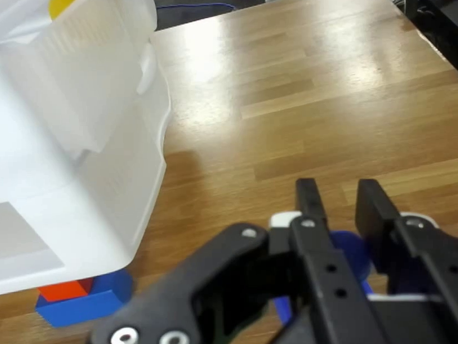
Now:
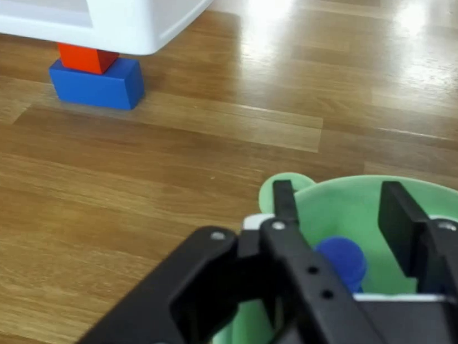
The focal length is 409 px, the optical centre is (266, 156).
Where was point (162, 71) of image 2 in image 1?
[143, 248]
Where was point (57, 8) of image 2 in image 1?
[24, 254]
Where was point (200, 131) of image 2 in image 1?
hidden
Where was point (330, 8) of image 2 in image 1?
[271, 107]
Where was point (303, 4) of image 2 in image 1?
[246, 113]
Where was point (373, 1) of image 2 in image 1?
[306, 83]
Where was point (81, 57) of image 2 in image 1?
[63, 289]
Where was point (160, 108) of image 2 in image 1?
hidden
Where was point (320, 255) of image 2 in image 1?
on the gripper
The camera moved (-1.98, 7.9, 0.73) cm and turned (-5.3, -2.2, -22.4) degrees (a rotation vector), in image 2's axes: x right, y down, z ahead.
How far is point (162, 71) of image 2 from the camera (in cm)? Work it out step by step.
In image 1: (143, 248)
Lens distortion: small
With the camera's turn undone = (143, 248) rotated by (5.3, 2.2, 22.4) degrees = (143, 160)
Parallax in y = 160 - 71 = 89 px
Pixels from centre = 160 - 156 = 4 px
Depth = (focal length * move down - pixels from centre * move ahead) / parallax = (409 * 7.9 - 4 * 0.73) / 89 = (3231.1 - 2.92) / 89 = 3228.18 / 89 = 36.3 cm
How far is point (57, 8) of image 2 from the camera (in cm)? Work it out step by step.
In image 1: (24, 254)
Lens distortion: small
With the camera's turn undone = (24, 254) rotated by (5.3, 2.2, 22.4) degrees = (35, 121)
Parallax in y = 121 - 8 = 113 px
Pixels from centre = 121 - 156 = -35 px
Depth = (focal length * move down - pixels from centre * move ahead) / parallax = (409 * 7.9 - (-35) * 0.73) / 113 = (3231.1 - (-25.55)) / 113 = 3256.65 / 113 = 28.8 cm
